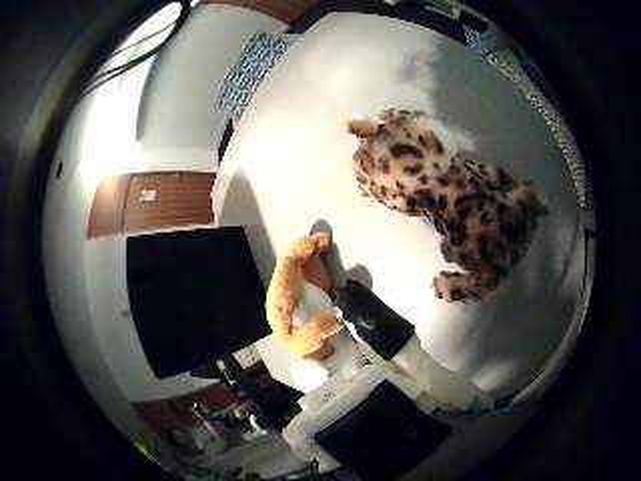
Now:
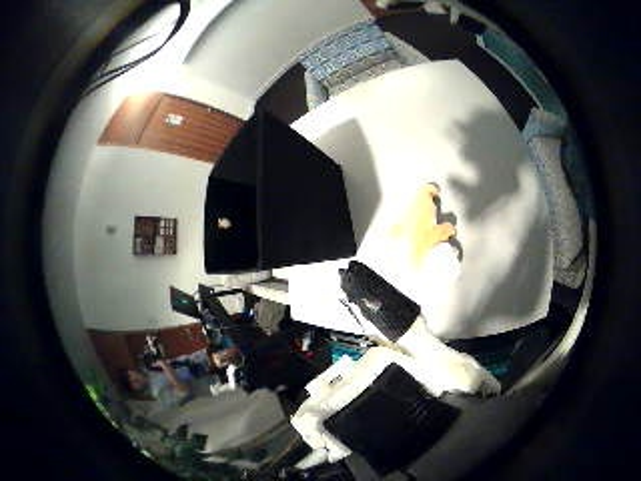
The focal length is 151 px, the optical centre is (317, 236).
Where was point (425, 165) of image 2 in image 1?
[305, 194]
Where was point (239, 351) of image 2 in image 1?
[255, 402]
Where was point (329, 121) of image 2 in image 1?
[230, 173]
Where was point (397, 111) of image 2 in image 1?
[268, 129]
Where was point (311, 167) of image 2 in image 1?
[186, 265]
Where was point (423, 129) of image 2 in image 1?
[294, 135]
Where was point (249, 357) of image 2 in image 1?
[264, 405]
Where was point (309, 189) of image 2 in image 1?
[185, 294]
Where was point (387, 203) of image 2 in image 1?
hidden
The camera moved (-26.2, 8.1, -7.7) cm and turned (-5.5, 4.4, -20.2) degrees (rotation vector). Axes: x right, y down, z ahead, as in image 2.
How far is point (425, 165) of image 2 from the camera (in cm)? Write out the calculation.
In image 1: (305, 194)
Lens distortion: too large to triangulate
Depth ~ 28.6 cm
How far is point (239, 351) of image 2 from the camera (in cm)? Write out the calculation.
In image 1: (255, 402)
Lens distortion: too large to triangulate
Depth ~ 62.6 cm
